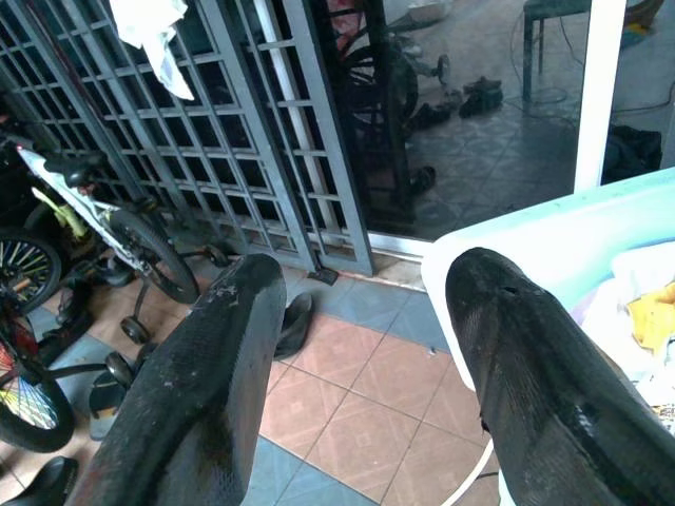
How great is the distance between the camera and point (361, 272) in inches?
47.18

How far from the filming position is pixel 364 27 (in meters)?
0.923

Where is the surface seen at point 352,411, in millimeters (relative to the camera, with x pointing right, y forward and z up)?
(27, 933, -350)

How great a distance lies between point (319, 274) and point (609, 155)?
0.764m

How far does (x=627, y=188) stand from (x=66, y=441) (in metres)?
1.223

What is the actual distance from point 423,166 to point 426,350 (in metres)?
0.448

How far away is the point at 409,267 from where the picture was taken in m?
1.193

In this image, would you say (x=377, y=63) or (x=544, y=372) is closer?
(x=544, y=372)

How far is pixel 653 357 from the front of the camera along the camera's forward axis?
27.7 centimetres

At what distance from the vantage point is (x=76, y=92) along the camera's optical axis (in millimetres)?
1345

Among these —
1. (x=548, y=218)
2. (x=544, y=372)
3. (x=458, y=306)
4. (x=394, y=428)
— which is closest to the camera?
(x=544, y=372)

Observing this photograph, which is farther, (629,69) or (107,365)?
(107,365)

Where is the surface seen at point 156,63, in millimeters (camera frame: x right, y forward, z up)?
(-462, 1066, 475)

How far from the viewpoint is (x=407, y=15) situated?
2.904ft

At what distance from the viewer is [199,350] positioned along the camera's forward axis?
0.208 feet

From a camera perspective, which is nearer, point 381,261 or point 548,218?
point 548,218

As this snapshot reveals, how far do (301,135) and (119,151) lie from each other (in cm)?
77.3

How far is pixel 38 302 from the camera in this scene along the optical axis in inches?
57.77

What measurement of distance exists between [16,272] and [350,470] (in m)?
1.264

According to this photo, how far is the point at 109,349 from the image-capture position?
1.247 meters

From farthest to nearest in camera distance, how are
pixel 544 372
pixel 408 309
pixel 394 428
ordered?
1. pixel 408 309
2. pixel 394 428
3. pixel 544 372

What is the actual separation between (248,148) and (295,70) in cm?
26.3

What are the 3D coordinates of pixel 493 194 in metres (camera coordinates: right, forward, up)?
(0.366, 1.019, 0.138)
